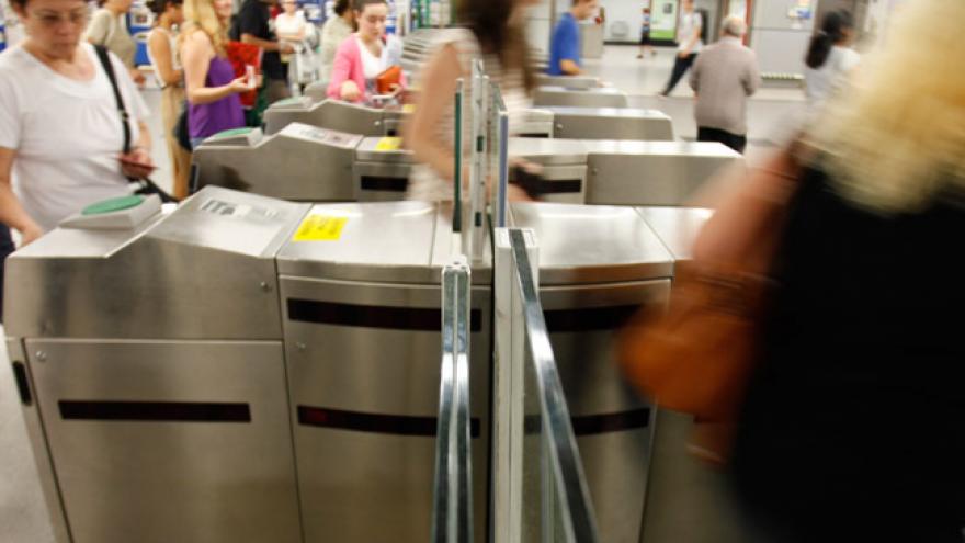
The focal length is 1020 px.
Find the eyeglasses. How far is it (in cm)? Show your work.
Pixel: (61, 18)
Opposite edges: (31, 15), (87, 17)
Size in pixels = √((87 − 31)² + (17 − 15)²) = 56 px
True size ≈ 14.7 cm
Distance = focal length × true size ÷ size in pixels = 1020 × 14.7 ÷ 56 = 267.8 cm
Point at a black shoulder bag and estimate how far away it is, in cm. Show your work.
Pixel: (126, 126)
Opposite edges: (98, 45), (161, 201)
Size in pixels = √((161 − 98)² + (201 − 45)²) = 168 px
True size ≈ 50.5 cm
Distance = focal length × true size ÷ size in pixels = 1020 × 50.5 ÷ 168 = 306.6 cm
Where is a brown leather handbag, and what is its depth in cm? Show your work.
Pixel: (714, 309)
Opposite edges: (677, 410), (788, 149)
Size in pixels = √((788 − 677)² + (410 − 149)²) = 284 px
True size ≈ 45.2 cm
Distance = focal length × true size ÷ size in pixels = 1020 × 45.2 ÷ 284 = 162.3 cm
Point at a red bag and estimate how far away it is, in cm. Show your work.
Pixel: (241, 64)
Opposite edges: (240, 42), (251, 106)
Size in pixels = √((251 − 240)² + (106 − 42)²) = 65 px
True size ≈ 29.6 cm
Distance = focal length × true size ÷ size in pixels = 1020 × 29.6 ÷ 65 = 464.5 cm
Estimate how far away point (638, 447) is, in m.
2.625
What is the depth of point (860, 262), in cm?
148.5
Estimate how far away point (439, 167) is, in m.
2.608
